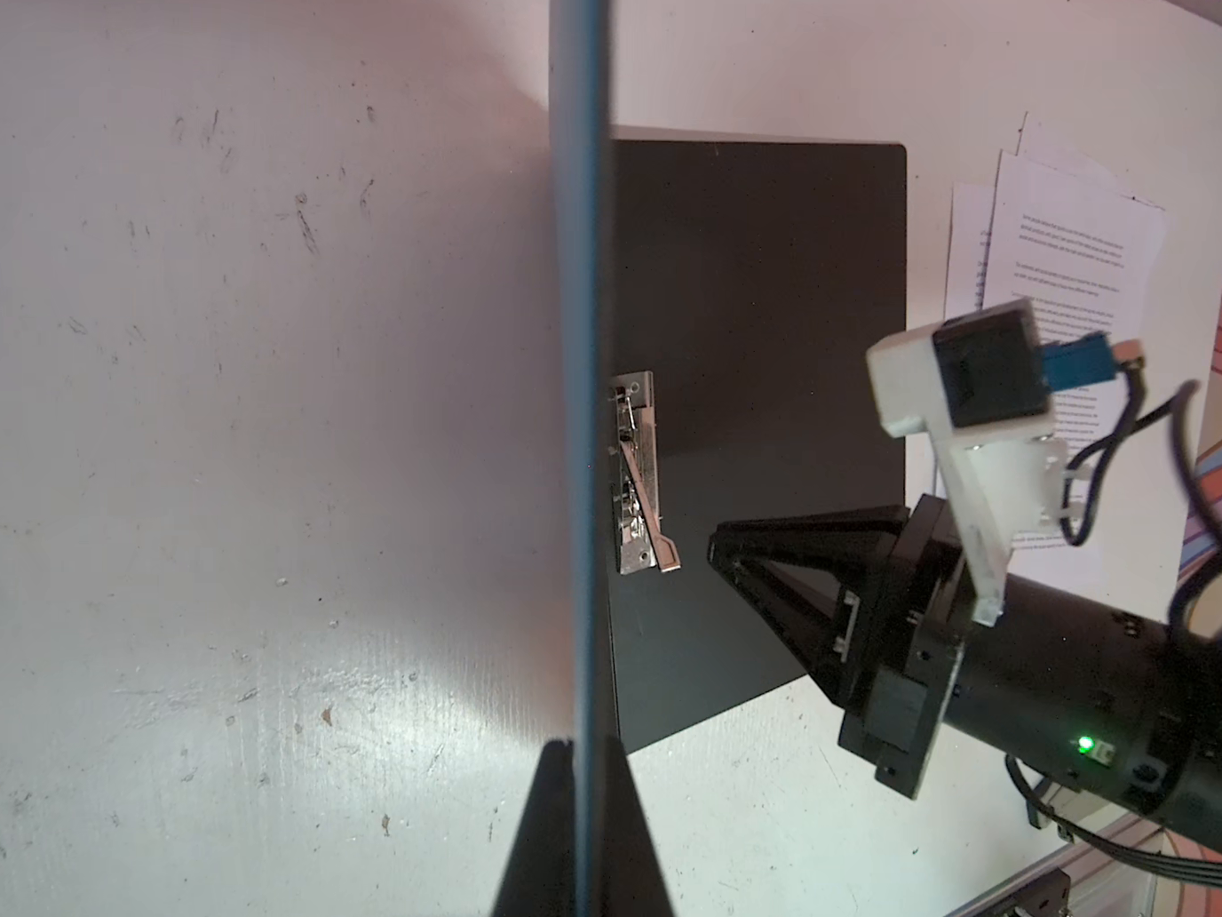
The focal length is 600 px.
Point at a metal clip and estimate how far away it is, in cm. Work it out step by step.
Position in the image: (647, 549)
Edges: (637, 371), (649, 566)
Span in pixels = sqrt((649 - 637)**2 + (566 - 371)**2) = 195 px
Actual span ~ 9.9 cm
Depth = focal length * actual span / span in pixels = 600 * 9.9 / 195 = 30.5 cm
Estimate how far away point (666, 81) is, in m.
0.294
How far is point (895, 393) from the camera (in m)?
0.203
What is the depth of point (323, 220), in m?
0.242
